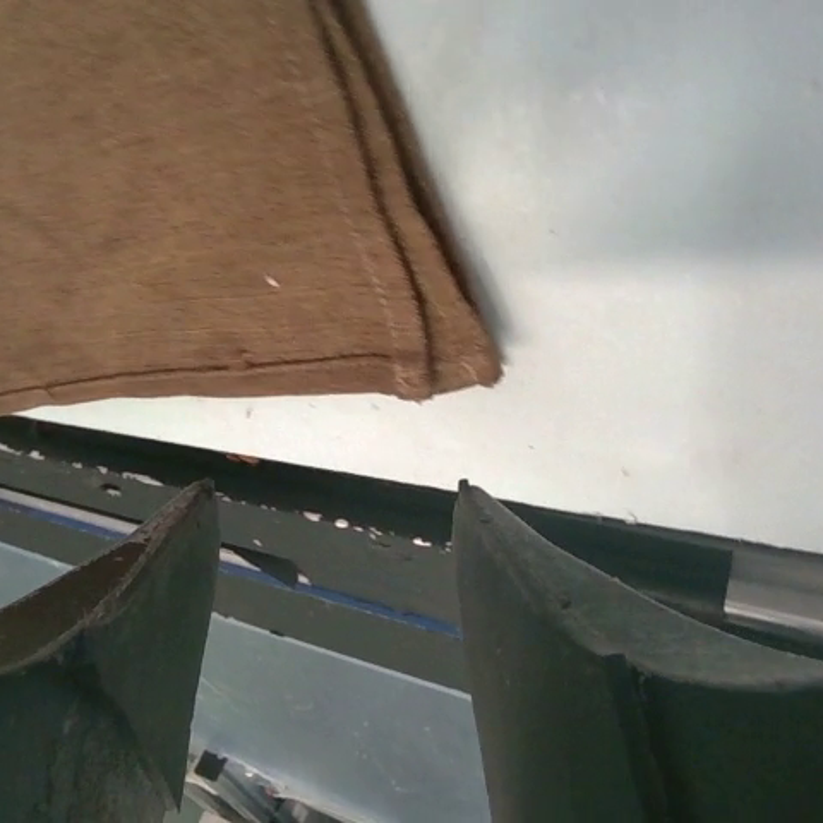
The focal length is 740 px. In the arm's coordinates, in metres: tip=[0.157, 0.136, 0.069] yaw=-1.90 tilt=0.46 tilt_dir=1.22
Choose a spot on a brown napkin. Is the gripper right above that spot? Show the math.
Brown napkin: pixel (96, 179)
Spot straight below the gripper: (429, 336)
Error right in the picture ~ -0.097 m
Error up in the picture ~ 0.014 m
Picture right, in the arm's axes = (cos(yaw), sin(yaw)) = (cos(-1.90), sin(-1.90)) = (-0.323, -0.946)
Picture up, in the arm's axes = (-sin(yaw), cos(yaw)) = (0.946, -0.323)
Move = error right * picture right + error up * picture up = -0.097 * (-0.323, -0.946) + 0.014 * (0.946, -0.323) = (0.045, 0.087) m
Target = tip + move = (0.157, 0.136) + (0.045, 0.087) = (0.202, 0.223) m
Length of the move = sqrt(0.045**2 + 0.087**2) = 0.098 m
Lined up (within 0.02 m)? 0.098 >= 0.02, so no
